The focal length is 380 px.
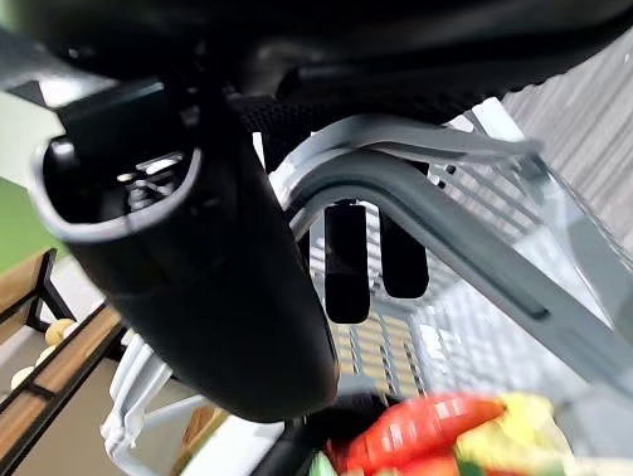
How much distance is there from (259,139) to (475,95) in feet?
0.17

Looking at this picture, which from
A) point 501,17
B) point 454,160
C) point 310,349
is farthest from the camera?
point 454,160

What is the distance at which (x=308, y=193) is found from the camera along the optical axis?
0.270 feet

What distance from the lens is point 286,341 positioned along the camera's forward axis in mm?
64

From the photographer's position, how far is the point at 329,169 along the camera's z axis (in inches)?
3.15

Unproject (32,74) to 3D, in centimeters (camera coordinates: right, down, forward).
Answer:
(-3.8, -2.2, 5.1)

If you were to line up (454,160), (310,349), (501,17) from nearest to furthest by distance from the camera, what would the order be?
(501,17) → (310,349) → (454,160)

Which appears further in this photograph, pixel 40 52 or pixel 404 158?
pixel 404 158

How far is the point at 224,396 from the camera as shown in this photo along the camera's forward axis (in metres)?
0.07

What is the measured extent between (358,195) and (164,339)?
4.8 cm

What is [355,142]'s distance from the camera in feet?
0.26

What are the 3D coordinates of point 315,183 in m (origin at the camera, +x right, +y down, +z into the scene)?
(0.000, -0.012, 0.081)

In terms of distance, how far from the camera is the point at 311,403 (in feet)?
0.26

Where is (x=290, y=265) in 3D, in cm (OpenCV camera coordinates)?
(-0.4, 0.4, 6.0)

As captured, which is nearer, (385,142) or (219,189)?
(219,189)

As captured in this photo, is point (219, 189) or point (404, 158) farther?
point (404, 158)

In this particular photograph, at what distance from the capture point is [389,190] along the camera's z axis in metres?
0.08

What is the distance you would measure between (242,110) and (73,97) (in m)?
0.03

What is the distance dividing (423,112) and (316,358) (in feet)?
0.17

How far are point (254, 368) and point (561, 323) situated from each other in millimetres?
71

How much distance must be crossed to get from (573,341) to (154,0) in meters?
0.11

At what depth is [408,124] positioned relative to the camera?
0.261ft

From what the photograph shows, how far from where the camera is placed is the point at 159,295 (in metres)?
0.05
